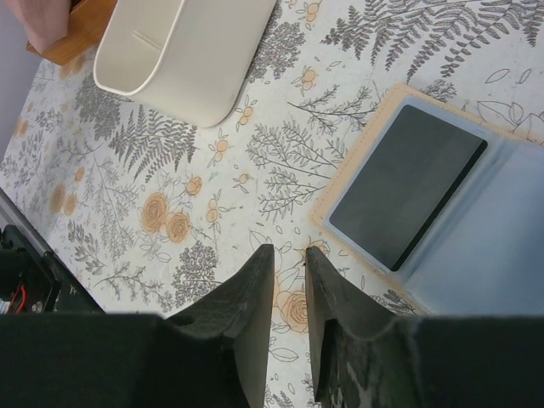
Question: Does the camera see the card holder located at (522, 230) at a greater distance than the spot at pixel (450, 45)? (Y/N)
Answer: N

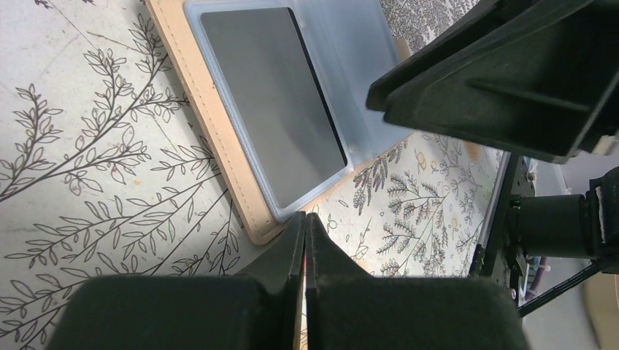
Question: Does the camera see the spot at pixel (444, 262) at a greater distance than the dark grey credit card located at (271, 95)? (Y/N)
Answer: Y

